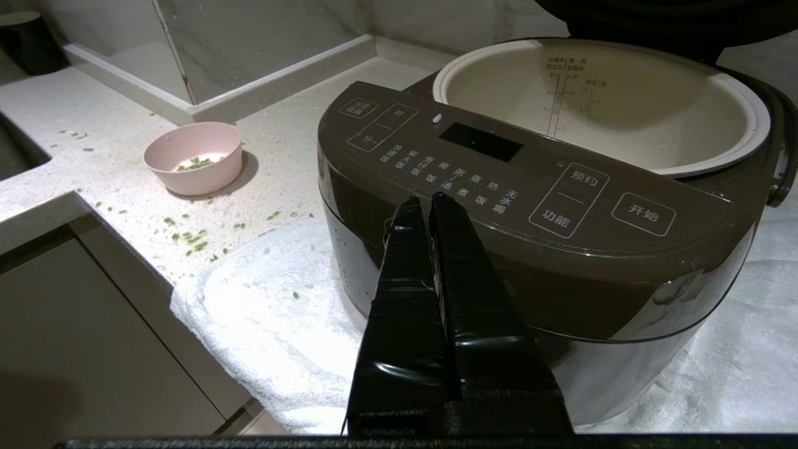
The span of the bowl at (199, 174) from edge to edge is 12cm.
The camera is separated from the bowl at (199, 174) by 47cm.
